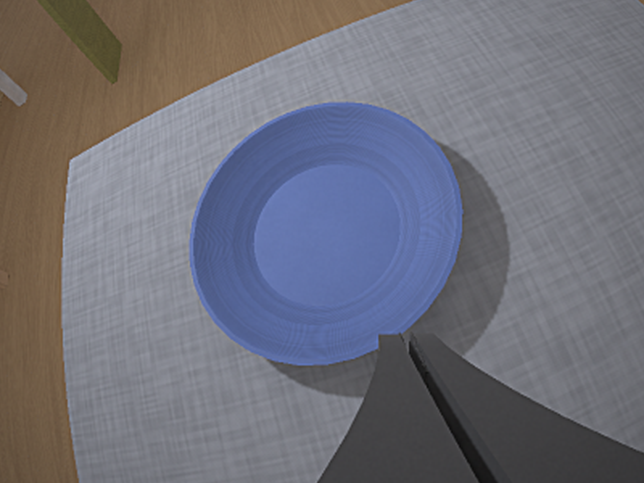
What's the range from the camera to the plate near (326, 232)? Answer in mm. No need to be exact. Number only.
255

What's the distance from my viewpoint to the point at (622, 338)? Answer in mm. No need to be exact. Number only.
184

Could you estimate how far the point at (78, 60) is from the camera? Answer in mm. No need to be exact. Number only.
1853

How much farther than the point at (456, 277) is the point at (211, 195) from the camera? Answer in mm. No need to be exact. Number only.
43

